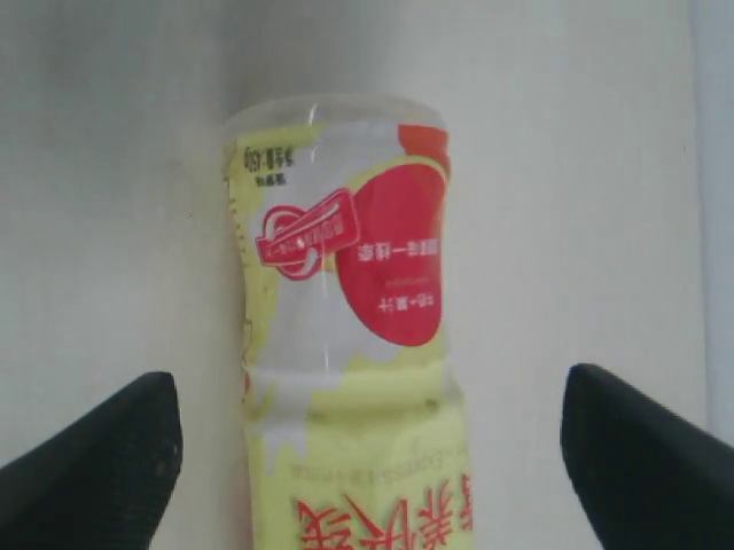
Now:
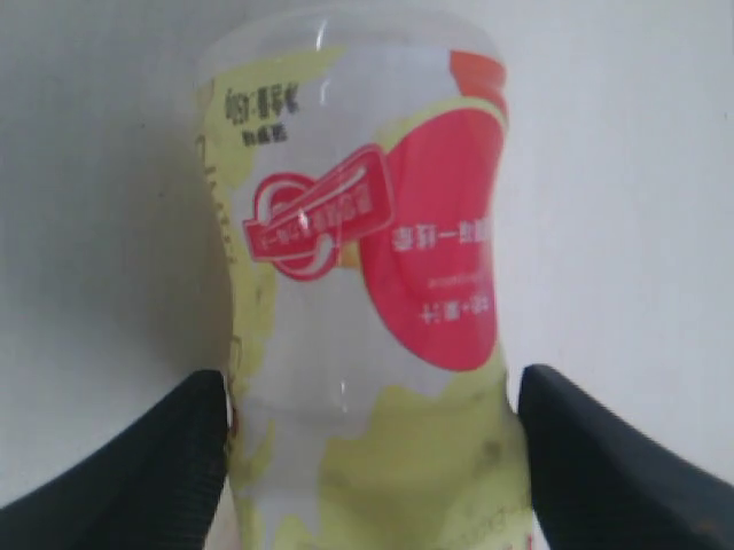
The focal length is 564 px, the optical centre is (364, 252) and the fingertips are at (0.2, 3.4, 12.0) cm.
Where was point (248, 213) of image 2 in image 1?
[259, 232]
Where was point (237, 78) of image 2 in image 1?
[253, 140]
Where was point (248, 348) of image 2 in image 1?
[257, 328]
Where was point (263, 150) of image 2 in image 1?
[269, 190]
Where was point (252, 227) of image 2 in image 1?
[262, 242]
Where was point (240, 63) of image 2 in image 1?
[255, 130]
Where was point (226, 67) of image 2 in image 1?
[245, 131]
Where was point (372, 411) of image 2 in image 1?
[344, 372]
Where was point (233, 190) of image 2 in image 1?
[248, 216]
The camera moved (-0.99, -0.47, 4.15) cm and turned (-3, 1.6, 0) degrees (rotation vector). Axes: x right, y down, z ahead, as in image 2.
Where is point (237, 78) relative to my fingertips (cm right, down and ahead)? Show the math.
Same point in image 1: (253, 140)
Lens distortion: small
Corrected for the turn = (253, 140) rotated by (3, -1.6, 0) degrees = (235, 108)
Parallax in y = 108 - 78 = 30 px
Pixels from centre = 108 - 252 = -144 px
Depth = (focal length × move down - pixels from centre × move ahead) / parallax = (564 × (-0.47) - (-144) × 4.15) / 30 = (-265.08 - (-597.6)) / 30 = 332.52 / 30 = 11.1 cm
Right of the camera = (x - centre x) × depth / focal length = (237 - 364) × 11.1 / 564 = -2.5 cm
Down from the camera = (y - centre y) × depth / focal length = (78 - 252) × 11.1 / 564 = -3.4 cm
From the fingertips = (right, down, depth) - fingertips = (-2.5, -3.4, 11.1) - (0.2, 3.4, 12.0) = (-2.7, -6.8, -0.9) cm
If I closed now, would that point be between the fingertips? no
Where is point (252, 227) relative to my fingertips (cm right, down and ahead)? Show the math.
Same point in image 1: (262, 242)
Lens distortion: small, but the shift is too small to rely on once the turn is undone
Depth by eye ≈ 10.2 cm
Right of the camera = (x - centre x) × depth / focal length = (252 - 364) × 10.2 / 564 = -2.0 cm
Down from the camera = (y - centre y) × depth / focal length = (227 - 252) × 10.2 / 564 = -0.5 cm
From the fingertips = (right, down, depth) - fingertips = (-2.0, -0.5, 10.2) - (0.2, 3.4, 12.0) = (-2.2, -3.9, -1.8) cm
If I closed now, would that point be between the fingertips? no
